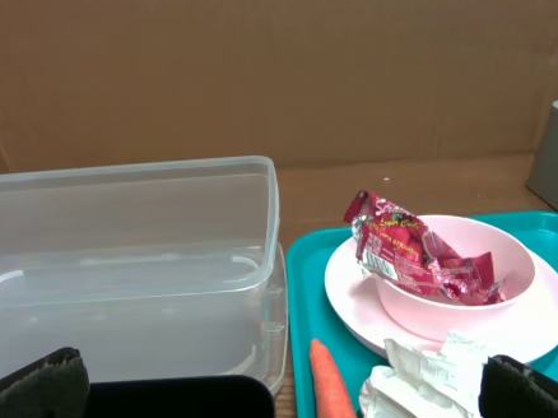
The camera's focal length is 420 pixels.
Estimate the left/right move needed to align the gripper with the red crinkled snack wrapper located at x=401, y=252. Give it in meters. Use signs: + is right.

0.092

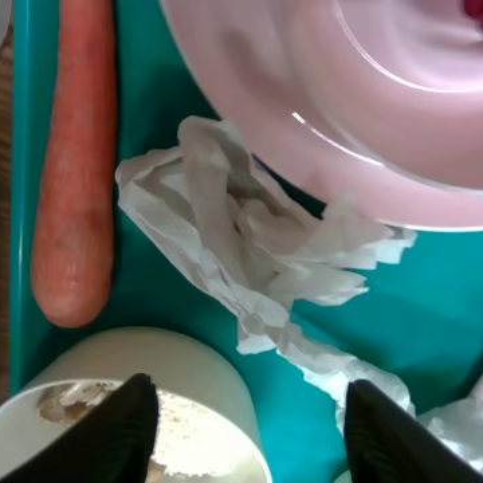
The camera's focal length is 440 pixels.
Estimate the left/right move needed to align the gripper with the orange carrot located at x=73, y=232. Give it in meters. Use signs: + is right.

-0.061

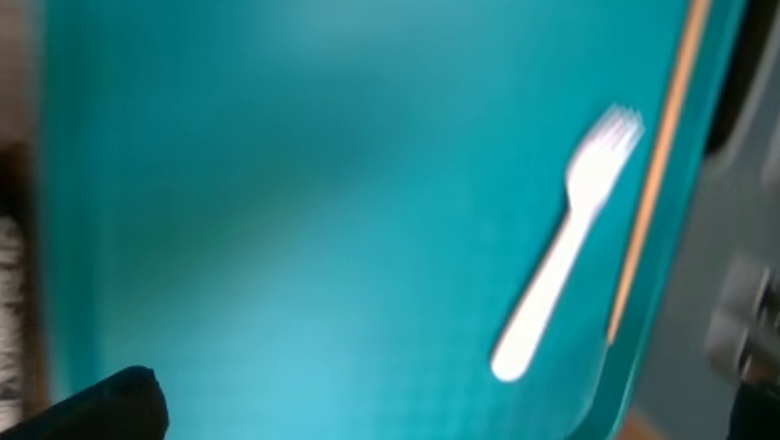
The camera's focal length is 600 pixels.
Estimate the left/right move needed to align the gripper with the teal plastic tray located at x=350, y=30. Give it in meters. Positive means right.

-0.042

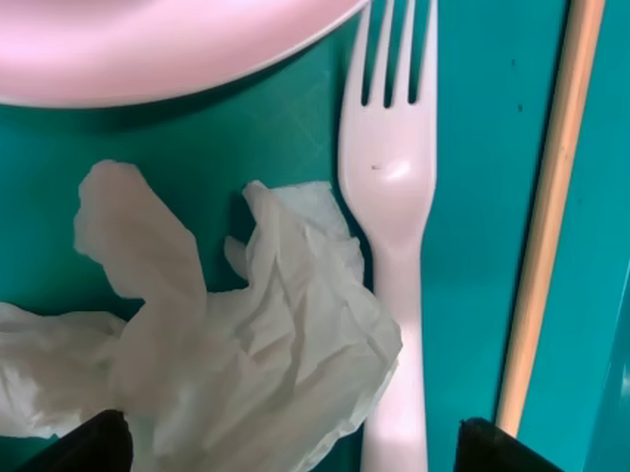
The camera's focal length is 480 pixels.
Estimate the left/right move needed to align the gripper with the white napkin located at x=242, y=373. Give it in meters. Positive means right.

-0.010

